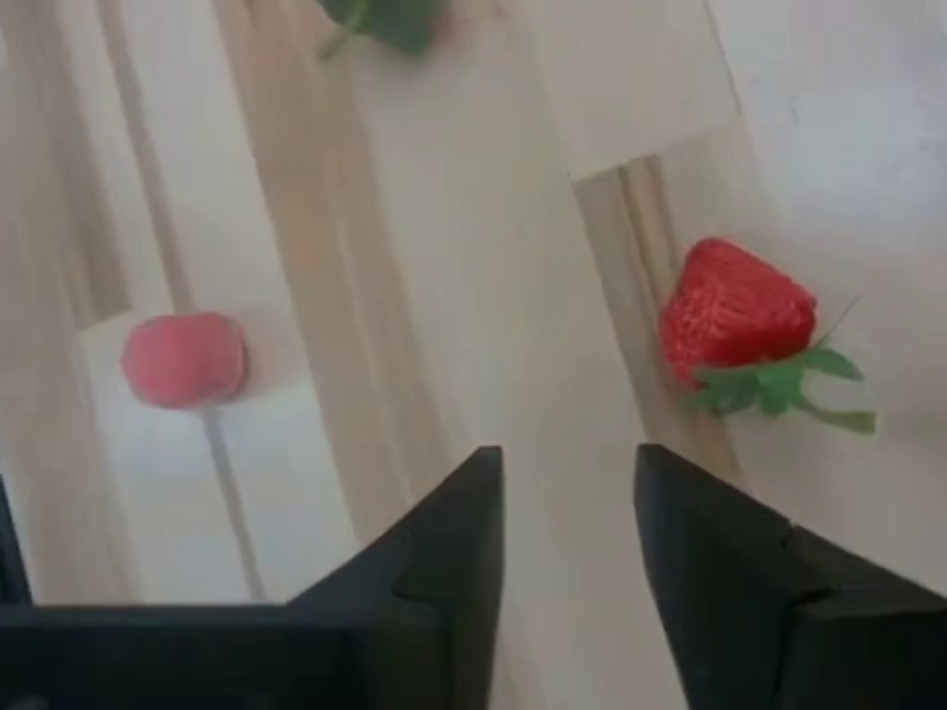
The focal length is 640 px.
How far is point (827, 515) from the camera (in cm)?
15.9
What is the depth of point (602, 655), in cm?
17.9
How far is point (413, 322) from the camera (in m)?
0.181
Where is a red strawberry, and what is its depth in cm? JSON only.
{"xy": [736, 318], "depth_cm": 13.5}
